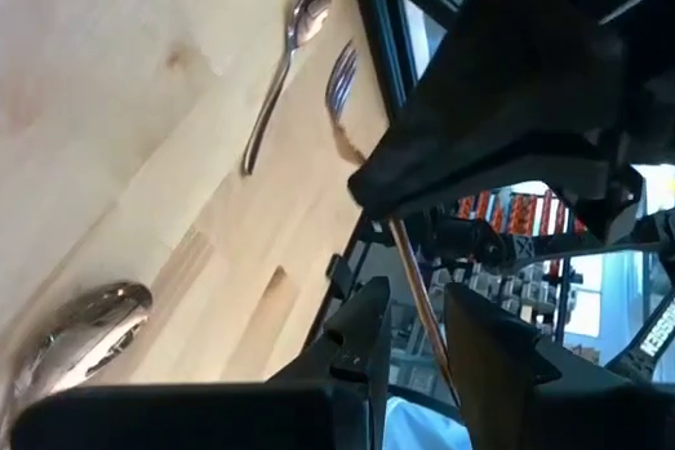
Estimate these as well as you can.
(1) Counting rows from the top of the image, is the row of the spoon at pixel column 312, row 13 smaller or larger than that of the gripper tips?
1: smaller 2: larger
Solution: 1
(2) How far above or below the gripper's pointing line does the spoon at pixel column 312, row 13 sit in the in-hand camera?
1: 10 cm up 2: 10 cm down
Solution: 1
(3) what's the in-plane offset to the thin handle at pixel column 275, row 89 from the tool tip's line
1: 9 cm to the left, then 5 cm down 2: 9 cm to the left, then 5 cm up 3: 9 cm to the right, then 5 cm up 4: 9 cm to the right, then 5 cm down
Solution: 2
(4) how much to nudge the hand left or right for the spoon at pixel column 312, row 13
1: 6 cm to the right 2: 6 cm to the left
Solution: 2
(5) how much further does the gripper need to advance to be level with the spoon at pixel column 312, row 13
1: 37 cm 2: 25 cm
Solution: 2
